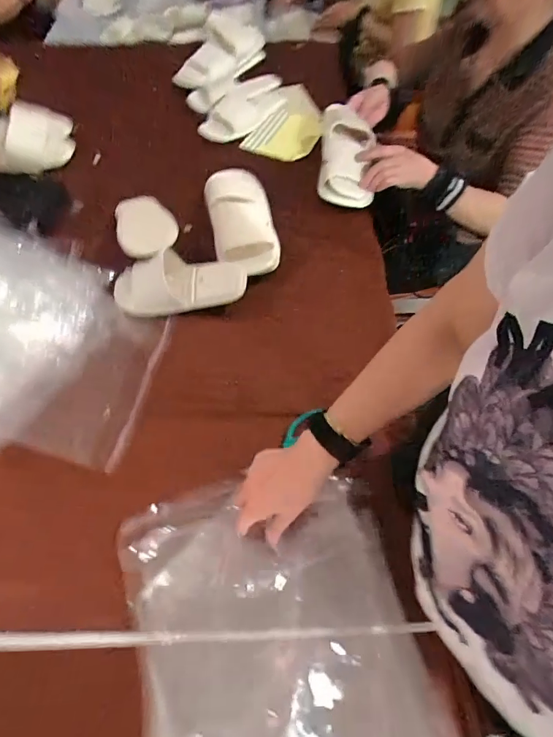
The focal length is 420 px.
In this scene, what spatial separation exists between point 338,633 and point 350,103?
0.990 meters

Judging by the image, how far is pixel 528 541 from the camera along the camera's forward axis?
0.255 m

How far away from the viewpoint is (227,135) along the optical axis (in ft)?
3.224

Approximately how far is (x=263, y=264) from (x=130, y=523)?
1.552 ft

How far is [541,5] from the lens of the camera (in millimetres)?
771

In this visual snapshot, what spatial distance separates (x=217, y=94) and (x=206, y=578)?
104.1cm

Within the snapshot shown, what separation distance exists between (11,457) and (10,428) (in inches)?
1.52

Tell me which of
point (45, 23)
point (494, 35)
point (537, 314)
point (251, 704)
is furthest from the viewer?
point (45, 23)

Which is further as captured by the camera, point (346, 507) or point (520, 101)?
point (520, 101)

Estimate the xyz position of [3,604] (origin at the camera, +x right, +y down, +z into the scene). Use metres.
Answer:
(-0.326, 0.282, 0.502)

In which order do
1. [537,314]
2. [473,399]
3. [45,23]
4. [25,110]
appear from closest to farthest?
[537,314] → [473,399] → [25,110] → [45,23]

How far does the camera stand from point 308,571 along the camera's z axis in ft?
1.685

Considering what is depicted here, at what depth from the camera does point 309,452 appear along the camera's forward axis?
1.504 ft

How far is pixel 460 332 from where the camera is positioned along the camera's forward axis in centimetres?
42.4

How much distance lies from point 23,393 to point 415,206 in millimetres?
809

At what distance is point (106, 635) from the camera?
0.487 meters

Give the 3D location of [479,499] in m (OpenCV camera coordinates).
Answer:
(0.138, 0.089, 0.287)

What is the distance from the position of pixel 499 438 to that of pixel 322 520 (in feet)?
1.061

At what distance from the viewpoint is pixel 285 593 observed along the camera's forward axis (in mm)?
506

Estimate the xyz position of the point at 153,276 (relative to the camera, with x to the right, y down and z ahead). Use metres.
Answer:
(-0.206, -0.154, 0.707)

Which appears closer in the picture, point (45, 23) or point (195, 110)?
point (195, 110)

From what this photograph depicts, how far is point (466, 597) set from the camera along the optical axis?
328mm

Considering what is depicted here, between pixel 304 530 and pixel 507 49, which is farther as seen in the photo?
pixel 507 49
